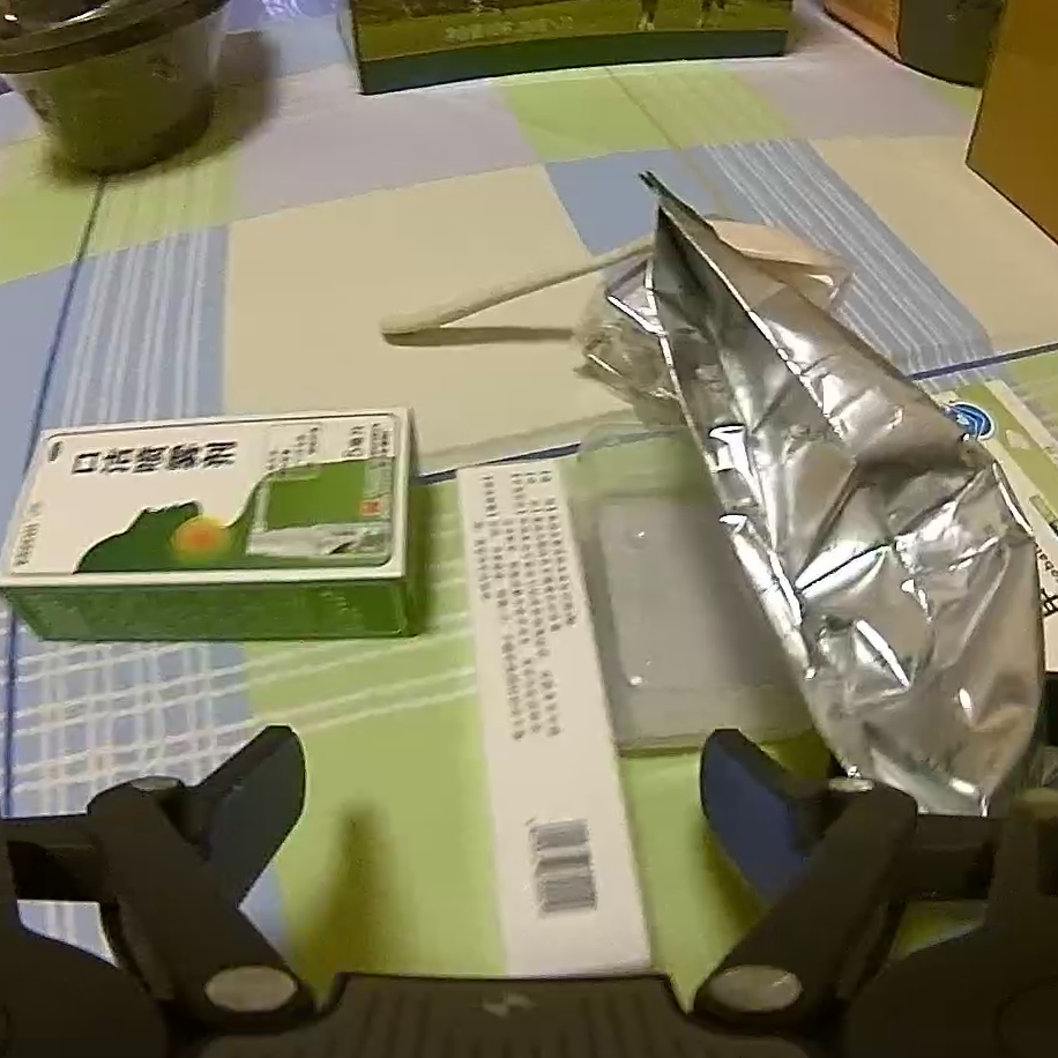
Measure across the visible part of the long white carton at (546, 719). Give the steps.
Physical span: about 2.5 cm
Opposite edges: (479, 728), (608, 712)
Span in the image = sqrt((608 - 479)^2 + (728 - 712)^2) = 130 px
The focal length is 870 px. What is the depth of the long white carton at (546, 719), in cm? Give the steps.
Distance from the camera = focal length * physical span / span in the image = 870 * 2.5 / 130 = 16.7 cm
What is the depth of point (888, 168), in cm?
38.3
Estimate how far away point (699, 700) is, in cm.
21.2
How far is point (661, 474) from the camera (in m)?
0.259
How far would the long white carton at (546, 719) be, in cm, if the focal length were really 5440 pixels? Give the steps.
Distance from the camera = focal length * physical span / span in the image = 5440 * 2.5 / 130 = 104.6 cm
